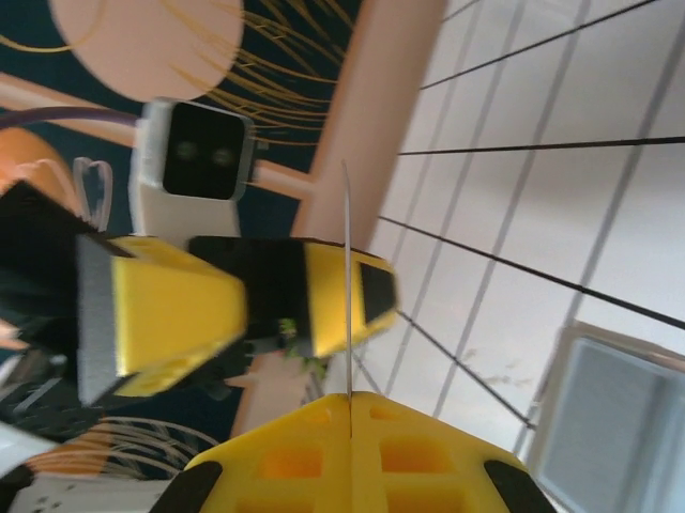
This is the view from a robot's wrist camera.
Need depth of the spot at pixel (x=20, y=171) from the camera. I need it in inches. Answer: approximately 23.2 in
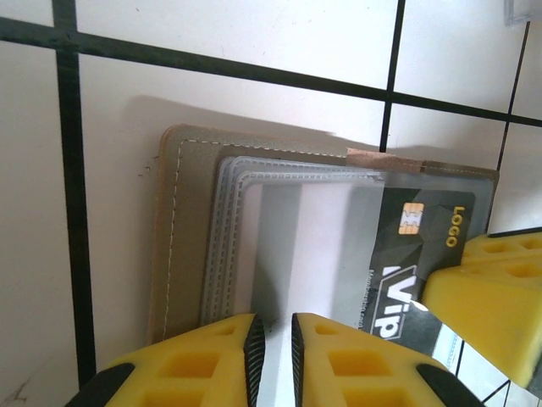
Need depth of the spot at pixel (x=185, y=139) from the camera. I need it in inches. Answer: approximately 3.0 in
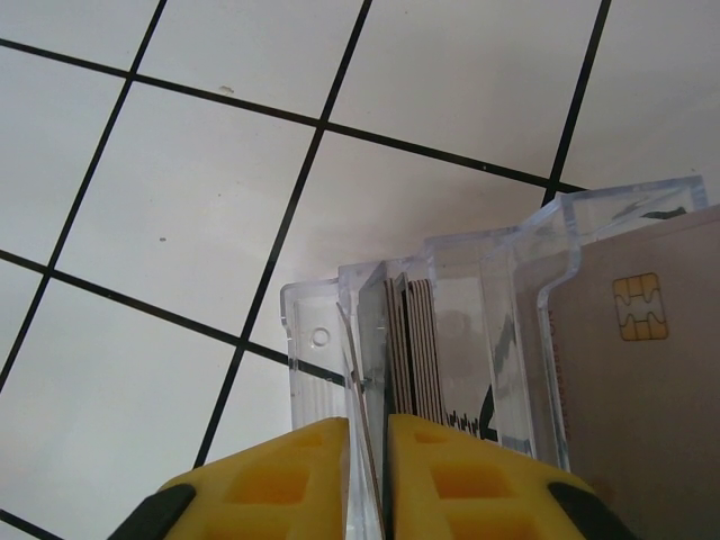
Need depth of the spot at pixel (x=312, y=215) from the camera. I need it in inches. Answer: approximately 7.4 in
